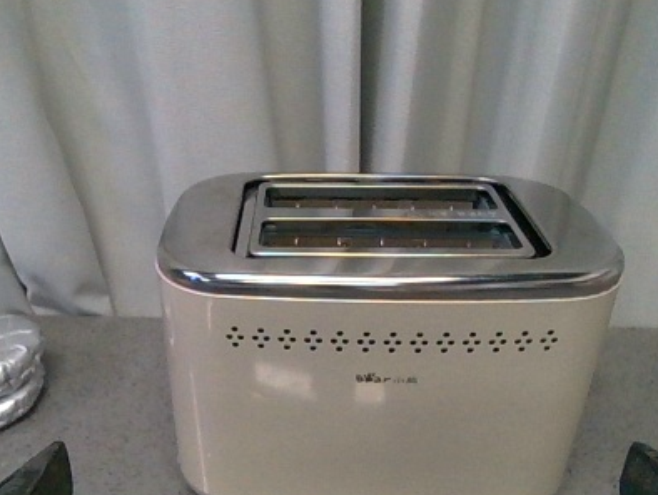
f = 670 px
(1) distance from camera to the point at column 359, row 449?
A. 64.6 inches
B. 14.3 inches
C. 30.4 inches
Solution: B
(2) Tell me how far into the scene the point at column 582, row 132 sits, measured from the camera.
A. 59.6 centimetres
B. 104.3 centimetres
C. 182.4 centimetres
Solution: A
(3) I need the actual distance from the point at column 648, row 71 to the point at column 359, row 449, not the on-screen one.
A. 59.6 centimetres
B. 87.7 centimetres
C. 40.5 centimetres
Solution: C
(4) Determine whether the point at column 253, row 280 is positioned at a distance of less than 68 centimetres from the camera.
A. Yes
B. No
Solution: A
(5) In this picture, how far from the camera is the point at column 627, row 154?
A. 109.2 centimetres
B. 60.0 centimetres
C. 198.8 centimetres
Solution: B
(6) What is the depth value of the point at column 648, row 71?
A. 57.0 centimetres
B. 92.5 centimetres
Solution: A
